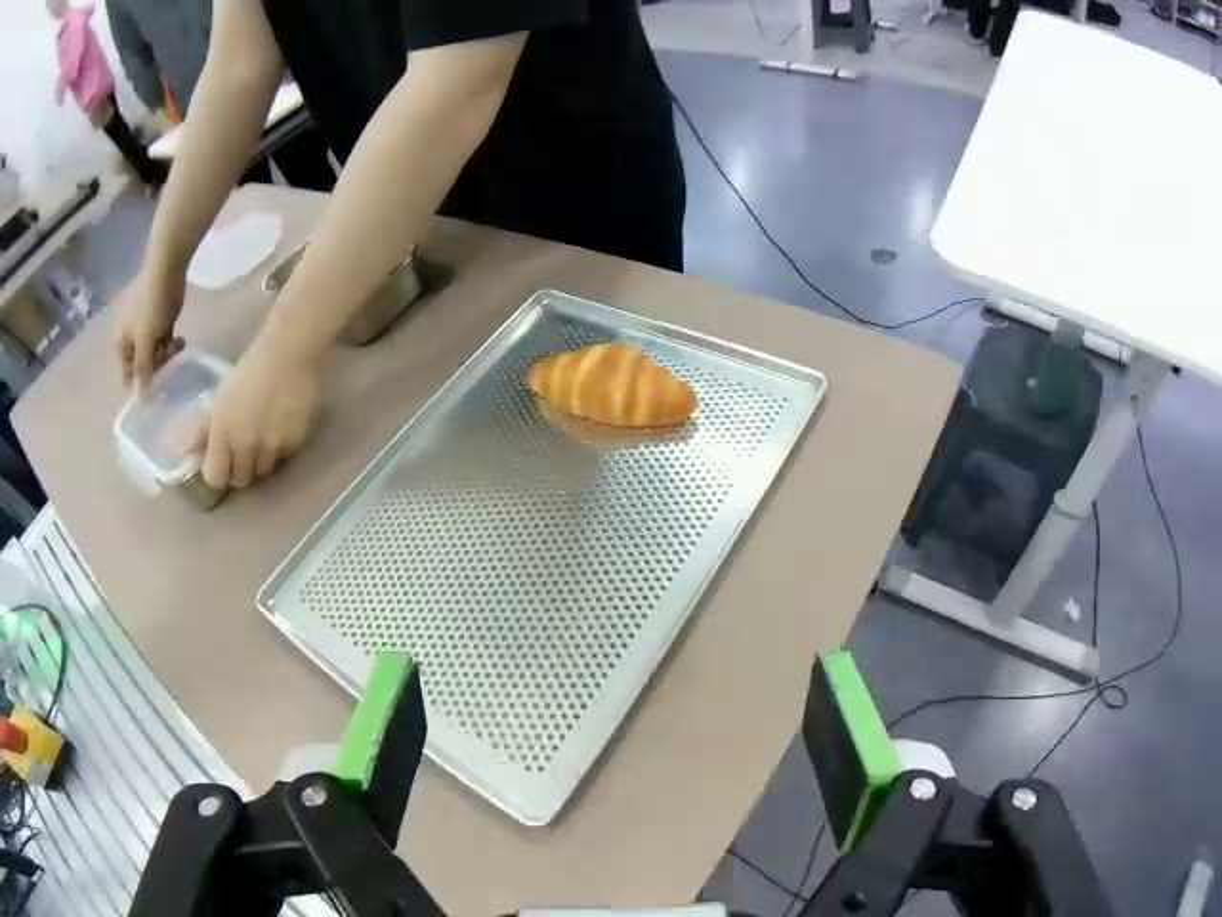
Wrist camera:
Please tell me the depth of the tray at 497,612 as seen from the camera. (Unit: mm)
479

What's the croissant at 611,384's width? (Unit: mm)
68

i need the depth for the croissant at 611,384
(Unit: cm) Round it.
54

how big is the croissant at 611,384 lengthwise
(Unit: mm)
136

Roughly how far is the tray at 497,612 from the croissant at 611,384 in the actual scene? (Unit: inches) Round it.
8

